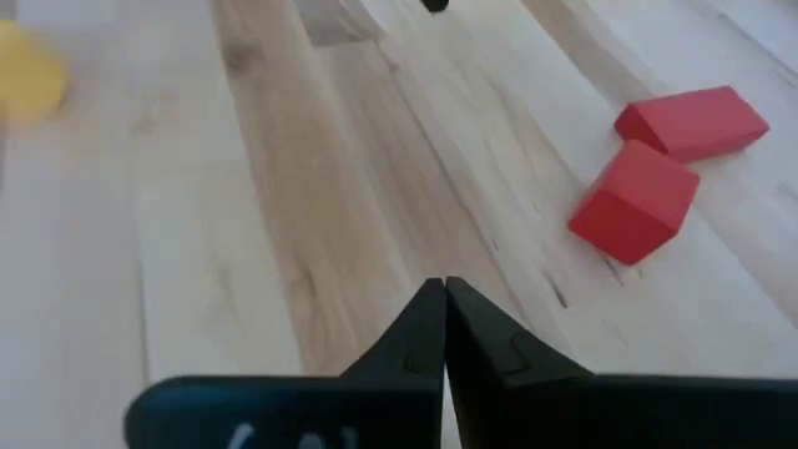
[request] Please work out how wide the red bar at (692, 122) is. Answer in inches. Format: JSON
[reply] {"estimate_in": 1.3}
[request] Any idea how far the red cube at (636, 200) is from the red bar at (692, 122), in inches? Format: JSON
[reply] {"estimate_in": 2.9}
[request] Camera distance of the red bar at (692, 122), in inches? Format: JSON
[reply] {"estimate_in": 7.1}
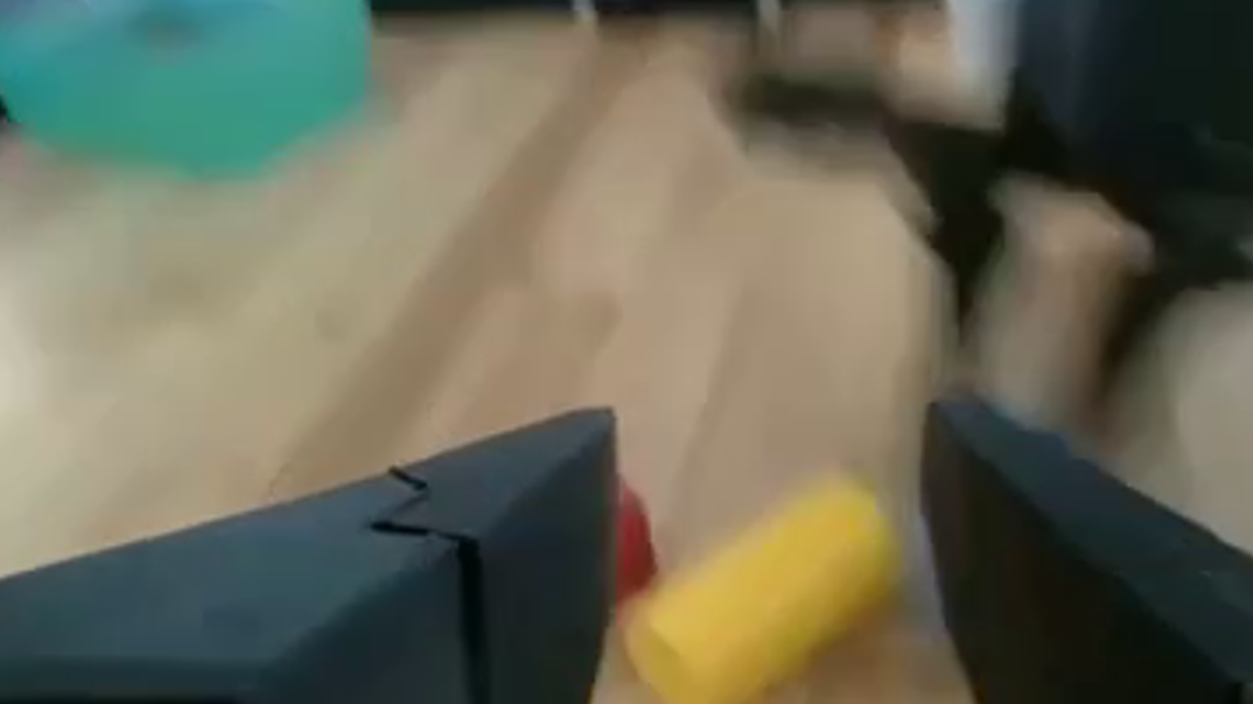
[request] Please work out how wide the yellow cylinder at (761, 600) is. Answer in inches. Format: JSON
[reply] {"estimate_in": 1.3}
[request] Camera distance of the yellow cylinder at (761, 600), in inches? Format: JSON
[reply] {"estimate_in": 9.8}
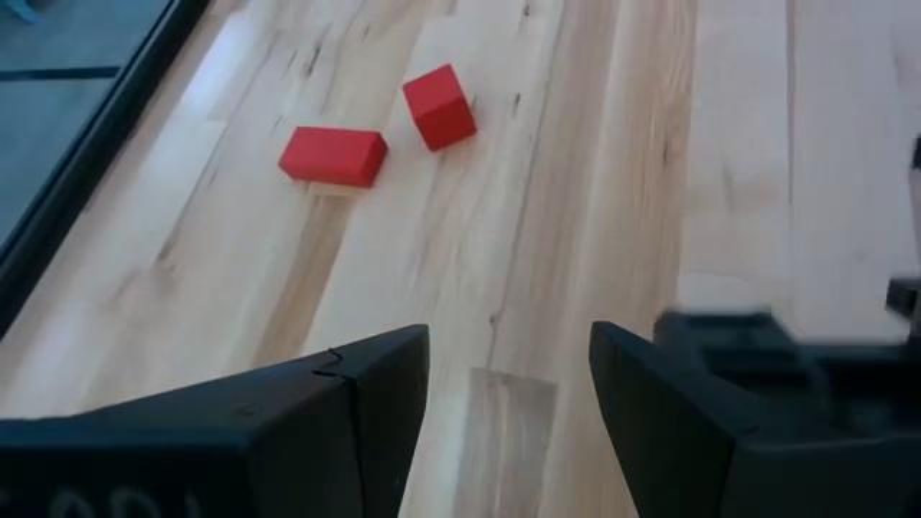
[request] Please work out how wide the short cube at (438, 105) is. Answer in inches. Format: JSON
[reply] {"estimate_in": 1.2}
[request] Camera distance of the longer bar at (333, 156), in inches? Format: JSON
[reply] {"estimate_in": 10.8}
